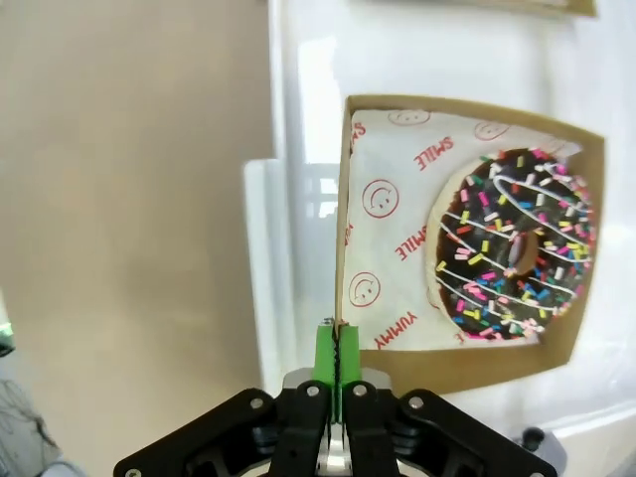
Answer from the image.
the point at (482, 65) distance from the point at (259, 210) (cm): 13.6
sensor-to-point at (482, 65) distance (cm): 15.7
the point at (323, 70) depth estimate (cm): 16.5
